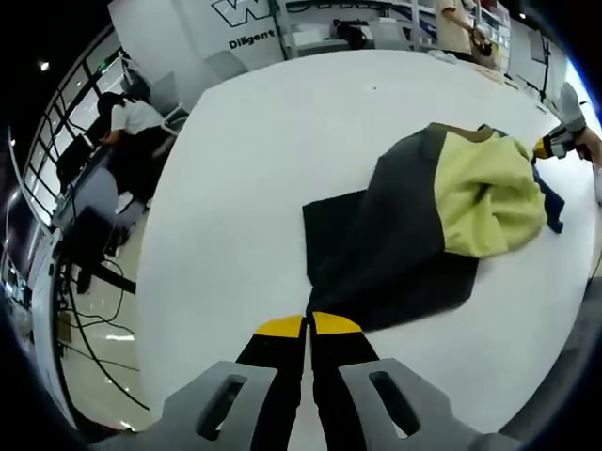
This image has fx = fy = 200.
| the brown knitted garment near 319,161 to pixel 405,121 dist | Not in frame |
| pixel 329,272 range from camera | 14 centimeters |
| the white desk near 245,169 depth (from camera) | 26 centimeters |
| garment position in the image | 414,235 |
